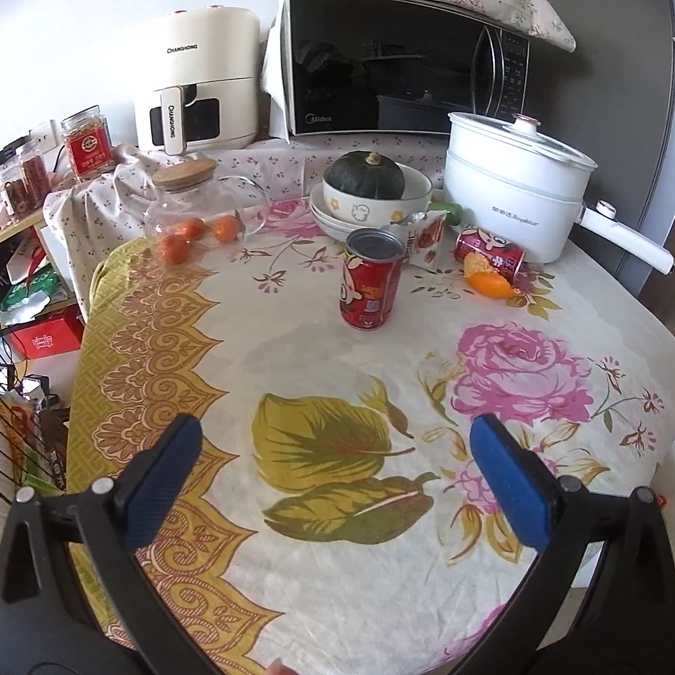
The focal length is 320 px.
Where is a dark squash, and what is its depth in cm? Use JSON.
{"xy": [365, 174], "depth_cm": 35.7}
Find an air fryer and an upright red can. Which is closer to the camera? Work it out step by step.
Air fryer: at (194, 104), depth ~ 39.4 cm
Upright red can: at (371, 279), depth ~ 26.2 cm
Depths: 26.2 < 39.4
Answer: upright red can
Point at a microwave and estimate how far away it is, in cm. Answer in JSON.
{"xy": [396, 78], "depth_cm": 38.8}
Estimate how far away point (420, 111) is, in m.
0.446
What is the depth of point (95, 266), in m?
0.466
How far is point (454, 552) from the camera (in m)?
0.164
